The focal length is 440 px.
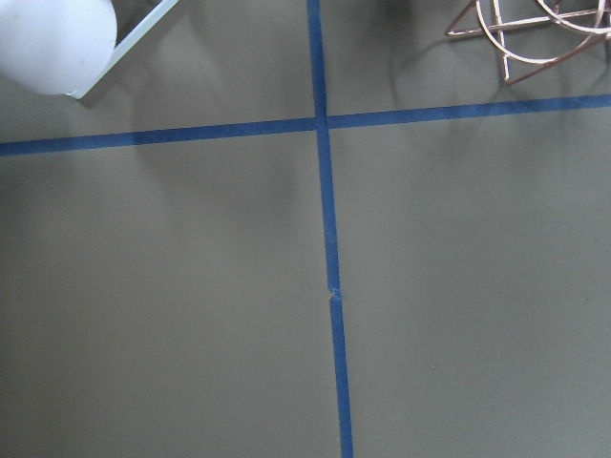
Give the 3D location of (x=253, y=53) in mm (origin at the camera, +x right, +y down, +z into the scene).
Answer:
(-40, -136, 340)

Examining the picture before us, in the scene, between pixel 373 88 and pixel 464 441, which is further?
pixel 464 441

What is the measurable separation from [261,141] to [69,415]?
0.271m

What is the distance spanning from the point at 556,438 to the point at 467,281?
0.525 feet

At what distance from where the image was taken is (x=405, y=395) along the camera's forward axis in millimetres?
369

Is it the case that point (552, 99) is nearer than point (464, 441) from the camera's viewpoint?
Yes

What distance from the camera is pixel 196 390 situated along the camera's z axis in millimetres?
362

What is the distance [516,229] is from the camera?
359 millimetres

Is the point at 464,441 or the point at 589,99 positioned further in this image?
the point at 464,441

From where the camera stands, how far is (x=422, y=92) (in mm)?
347

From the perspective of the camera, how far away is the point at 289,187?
13.78 inches

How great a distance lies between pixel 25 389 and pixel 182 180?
8.38 inches

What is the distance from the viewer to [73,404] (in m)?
0.359

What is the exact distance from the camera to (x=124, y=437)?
36.3 centimetres

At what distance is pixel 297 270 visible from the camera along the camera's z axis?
0.356 metres

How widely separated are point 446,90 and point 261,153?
15.3 centimetres

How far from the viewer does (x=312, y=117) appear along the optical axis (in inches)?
13.61

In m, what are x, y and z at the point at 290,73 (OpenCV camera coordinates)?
(-0.012, -0.121, 0.342)

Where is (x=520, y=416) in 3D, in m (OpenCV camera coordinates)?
(0.181, 0.156, 0.374)

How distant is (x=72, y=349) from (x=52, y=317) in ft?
0.100

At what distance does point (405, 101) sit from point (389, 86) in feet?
0.055
